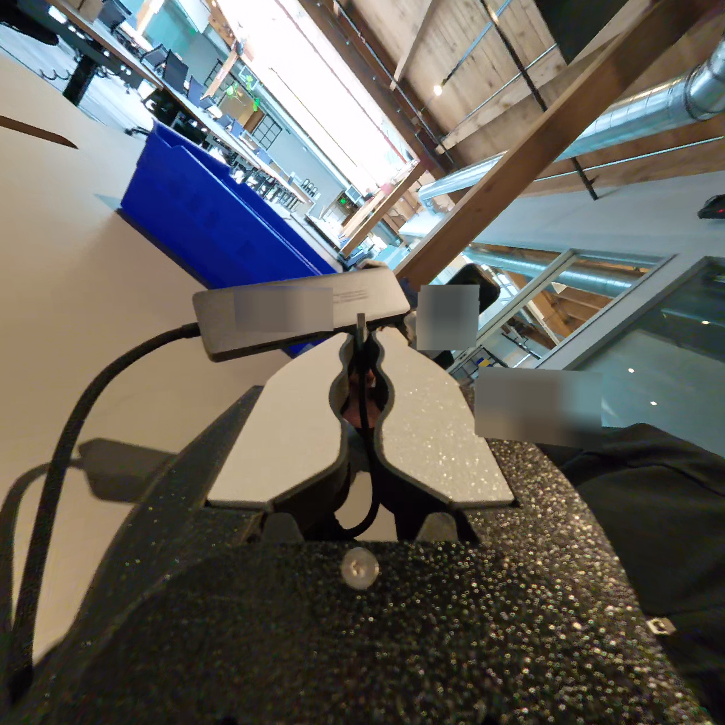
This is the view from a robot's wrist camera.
- nearer to lens (point (568, 258) / the beige tabletop near (78, 313)): beige tabletop near (78, 313)
- further back: point (602, 631) or point (696, 605): point (696, 605)
- distance camera to point (527, 31) (feet): 9.4
- point (563, 247) z distance from camera (feet): 9.9
- true distance the beige tabletop near (78, 313) to point (696, 605) (feet): 1.7
- point (363, 59) camera range (feet): 15.9
- point (213, 466) depth value (feet): 0.2
